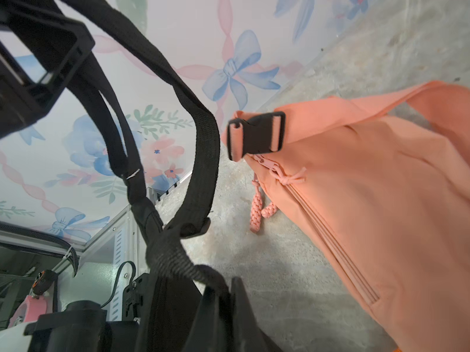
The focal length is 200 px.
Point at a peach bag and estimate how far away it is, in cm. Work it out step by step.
Location: (405, 198)
Edges: (373, 96), (373, 318)
Span in pixels = 318 - 96 = 222 px
Actual span: about 21.3 cm
Depth = focal length * actual span / span in pixels = 200 * 21.3 / 222 = 19.2 cm
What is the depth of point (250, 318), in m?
0.067
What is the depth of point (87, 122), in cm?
37.7
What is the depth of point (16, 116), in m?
0.088
